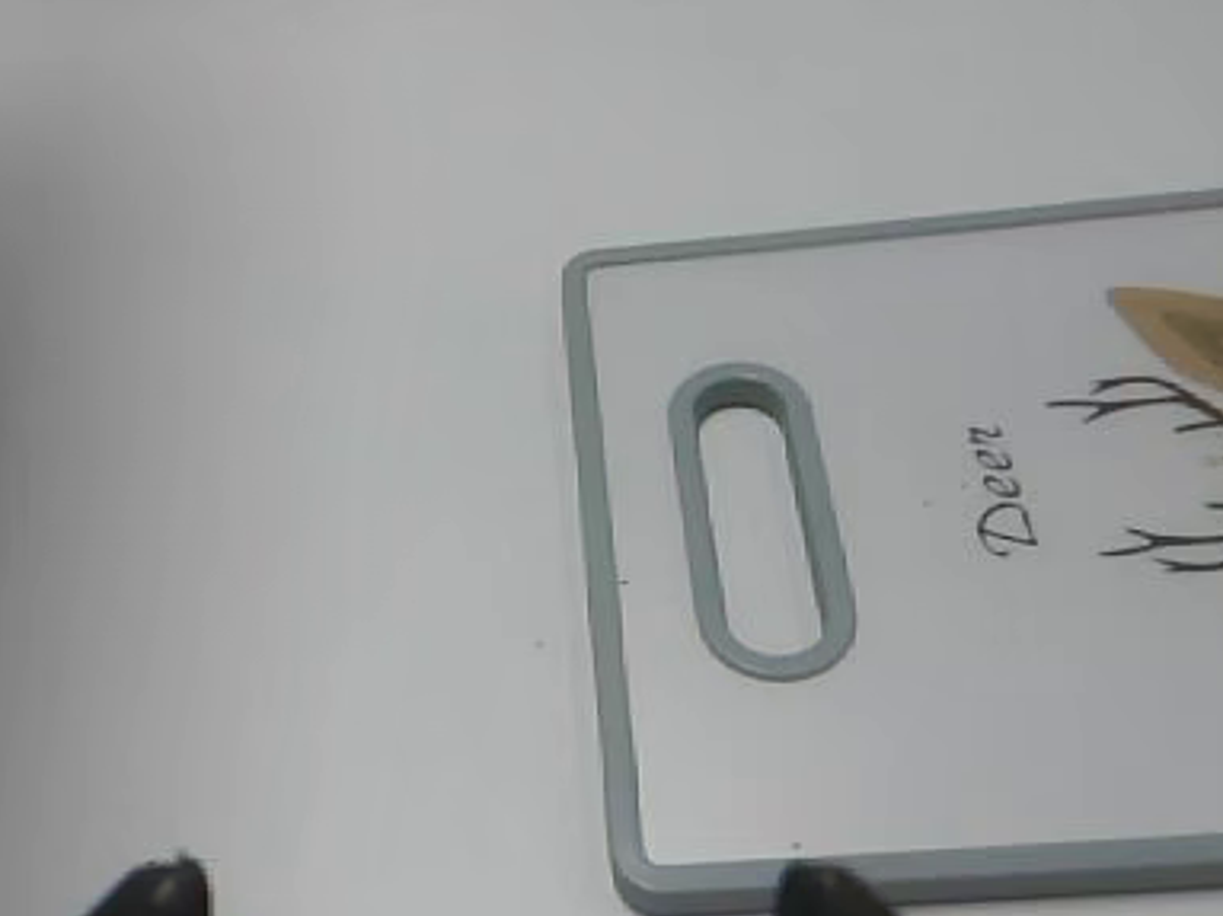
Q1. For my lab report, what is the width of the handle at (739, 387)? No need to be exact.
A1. The handle at (739, 387): about 4 cm.

